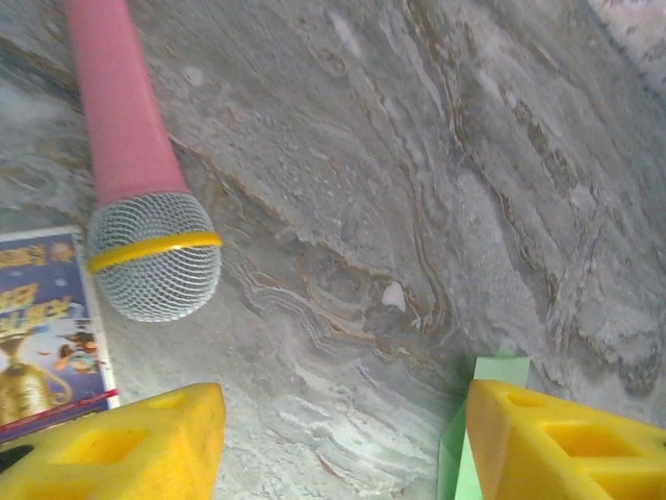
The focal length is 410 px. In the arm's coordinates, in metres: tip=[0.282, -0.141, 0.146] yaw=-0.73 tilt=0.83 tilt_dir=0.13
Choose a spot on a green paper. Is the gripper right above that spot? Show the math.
Green paper: at (459, 481)
Spot straight below the gripper: (187, 354)
Gap right in the picture ≈ 0.198 m
Gap up in the picture ≈ -0.104 m
Picture right, in the arm's axes = (cos(yaw), sin(yaw)) = (cos(-0.73), sin(-0.73)) = (0.745, -0.667)
Picture up, in the arm's axes = (-sin(yaw), cos(yaw)) = (0.667, 0.745)
Move = gap right × picture right + gap up × picture up = 0.198 × (0.745, -0.667) + (-0.104) × (0.667, 0.745) = (0.078, -0.210) m
New position = tip + move = (0.282, -0.141) + (0.078, -0.210) = (0.360, -0.351) m
Distance to move = √(0.078² + (-0.210)²) = 0.224 m
Lined up (within 0.02 m)? 0.224 ≥ 0.02, so no
